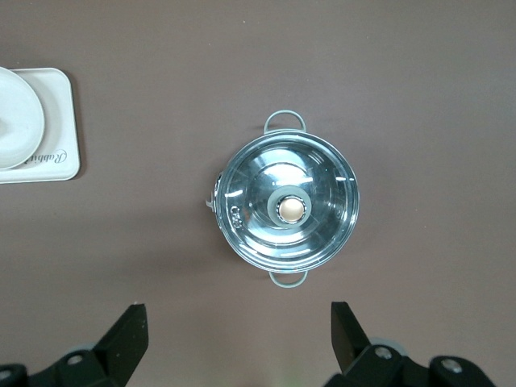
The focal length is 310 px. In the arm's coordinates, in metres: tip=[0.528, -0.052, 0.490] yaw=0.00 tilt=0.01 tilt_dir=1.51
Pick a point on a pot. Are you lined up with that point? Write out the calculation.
Pot: at (284, 203)
Where the gripper would land: (252, 200)
Gap right in the image: about 0.050 m
Gap up in the image: about 0.013 m
Image right, in the arm's axes = (cos(yaw), sin(yaw)) = (cos(0.00), sin(0.00)) = (1.000, 0.000)
Image up, in the arm's axes = (-sin(yaw), cos(yaw)) = (0.000, 1.000)
Move = gap right * image right + gap up * image up = 0.050 * (1.000, 0.000) + 0.013 * (0.000, 1.000) = (0.050, 0.013) m
Goal = tip + move = (0.528, -0.052) + (0.050, 0.013) = (0.578, -0.039) m
Distance to move = sqrt(0.050^2 + 0.013^2) = 0.052 m
Lined up (within 0.02 m)? 0.052 >= 0.02, so no
